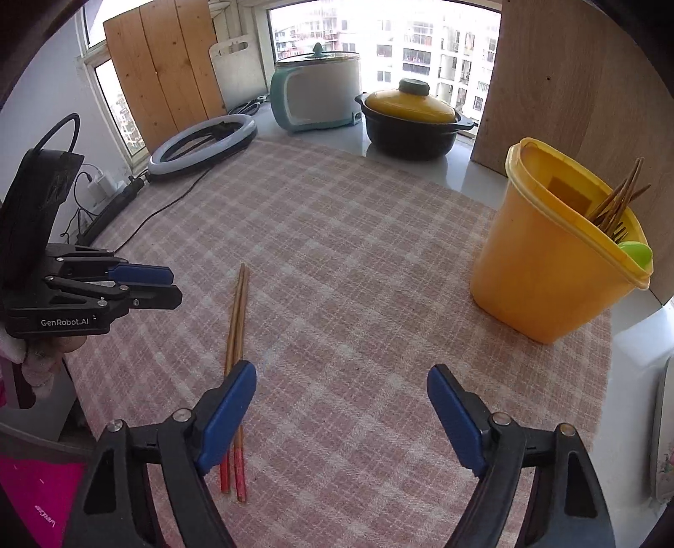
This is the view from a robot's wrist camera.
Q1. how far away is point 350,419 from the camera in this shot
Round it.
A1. 18 cm.

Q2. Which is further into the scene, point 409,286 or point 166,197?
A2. Point 166,197.

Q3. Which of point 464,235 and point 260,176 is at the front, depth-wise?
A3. Point 464,235.

